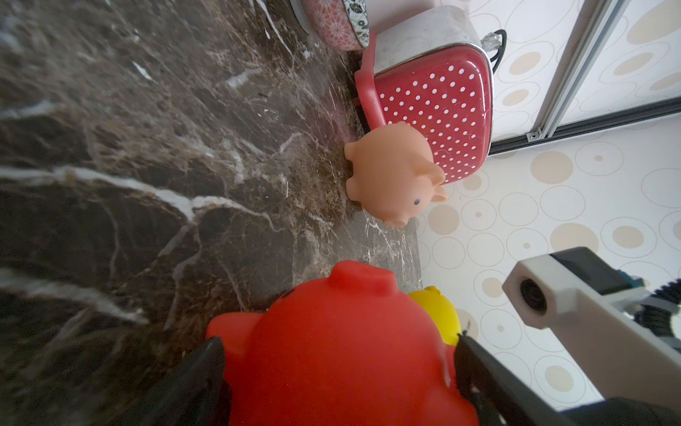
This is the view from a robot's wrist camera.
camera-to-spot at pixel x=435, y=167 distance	259 mm.
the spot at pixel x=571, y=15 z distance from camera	453 mm.
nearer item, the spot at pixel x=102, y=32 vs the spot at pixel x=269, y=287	The spot at pixel x=102, y=32.
